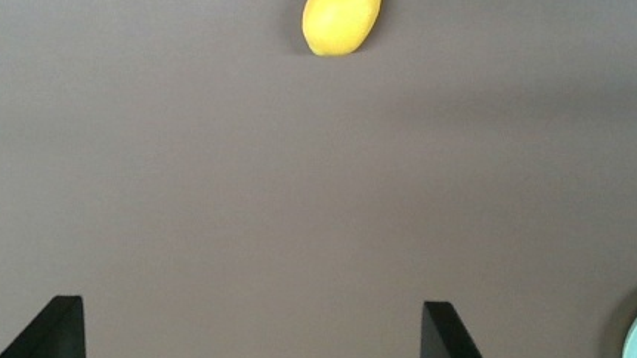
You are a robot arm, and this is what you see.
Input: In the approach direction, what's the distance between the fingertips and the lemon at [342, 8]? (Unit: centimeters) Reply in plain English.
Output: The forward offset of the lemon at [342, 8] from the gripper's fingertips along the gripper's pointing direction is 34.2 cm.
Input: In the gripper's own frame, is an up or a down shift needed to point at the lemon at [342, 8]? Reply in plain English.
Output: To aim directly at the lemon at [342, 8], the end effector must shift, in its own frame, up.
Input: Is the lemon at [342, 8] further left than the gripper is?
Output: no
